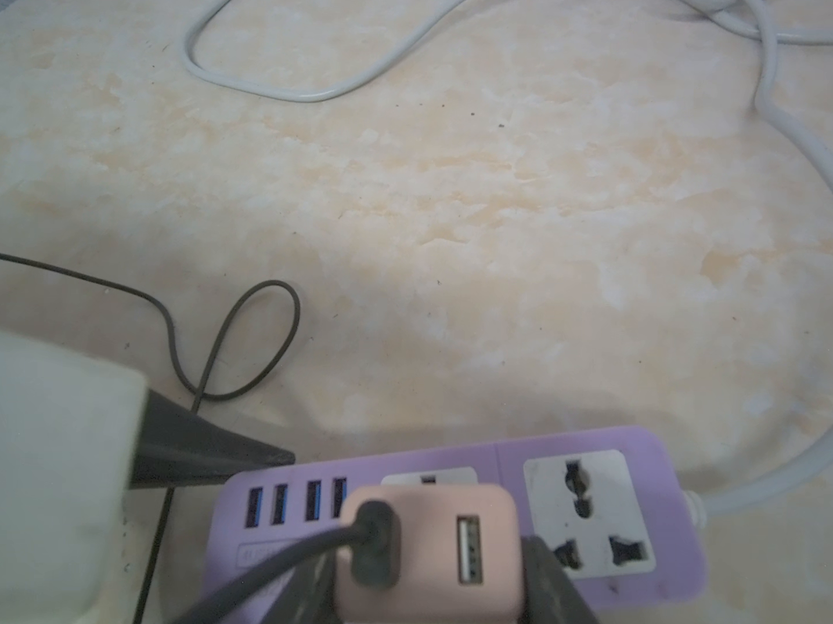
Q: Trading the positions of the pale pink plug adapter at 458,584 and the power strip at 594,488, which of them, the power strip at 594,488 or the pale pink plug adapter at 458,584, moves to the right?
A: the pale pink plug adapter
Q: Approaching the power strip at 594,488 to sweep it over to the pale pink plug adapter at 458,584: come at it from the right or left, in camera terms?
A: right
